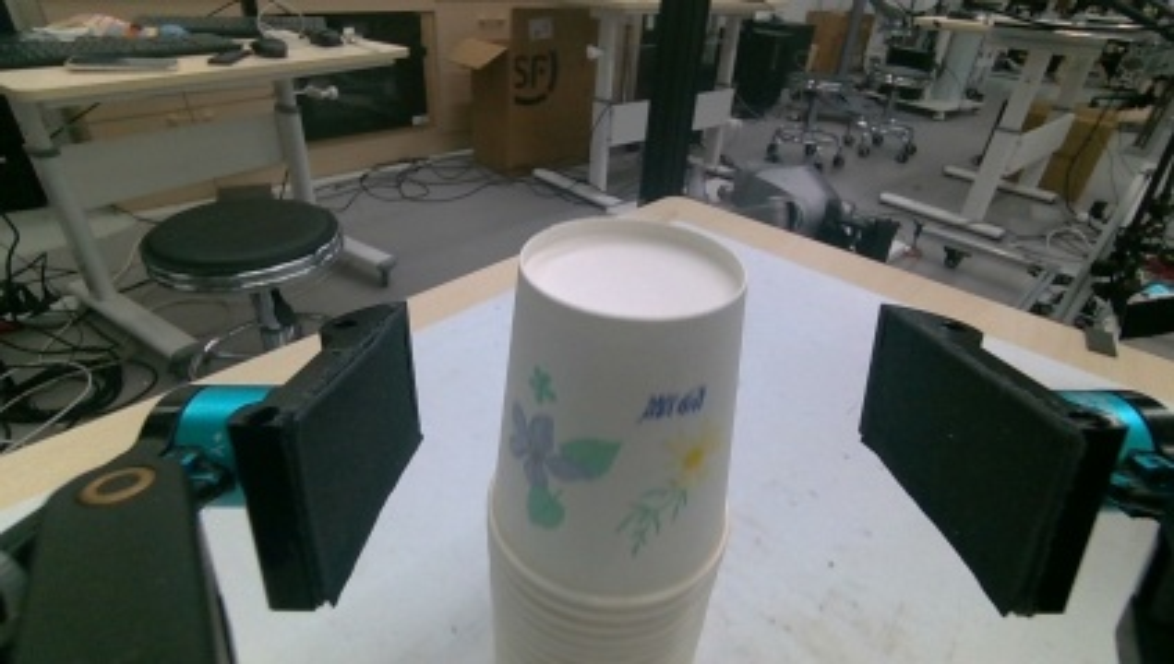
the top paper cup_width - 5.5 centimeters
physical length of the top paper cup - 9.7 centimeters
